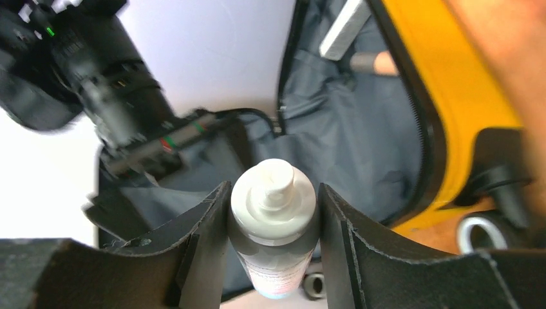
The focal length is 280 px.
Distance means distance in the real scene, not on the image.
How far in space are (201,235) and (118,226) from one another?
119 millimetres

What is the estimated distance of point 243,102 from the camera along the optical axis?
716mm

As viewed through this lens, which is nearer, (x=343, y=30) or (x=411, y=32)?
(x=411, y=32)

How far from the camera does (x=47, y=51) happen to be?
0.20m

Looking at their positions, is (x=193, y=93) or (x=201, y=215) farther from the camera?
(x=193, y=93)

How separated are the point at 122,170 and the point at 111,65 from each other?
79 millimetres

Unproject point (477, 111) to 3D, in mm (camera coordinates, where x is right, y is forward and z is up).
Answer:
(158, 218, 36)

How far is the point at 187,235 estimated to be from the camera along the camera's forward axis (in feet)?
0.26

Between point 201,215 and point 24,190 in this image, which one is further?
point 24,190

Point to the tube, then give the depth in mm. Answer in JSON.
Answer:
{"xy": [275, 258], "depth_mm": 114}

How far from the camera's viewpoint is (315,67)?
563 millimetres

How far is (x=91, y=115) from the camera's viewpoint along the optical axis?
20.7cm

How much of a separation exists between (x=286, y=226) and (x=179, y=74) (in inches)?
23.75

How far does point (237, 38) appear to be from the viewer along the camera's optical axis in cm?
56.5

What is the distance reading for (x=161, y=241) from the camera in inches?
2.90

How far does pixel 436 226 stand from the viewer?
1.090 ft

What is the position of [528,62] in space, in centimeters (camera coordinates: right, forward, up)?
(21.4, 23.5, 8.1)

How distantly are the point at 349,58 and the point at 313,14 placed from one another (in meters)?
0.10
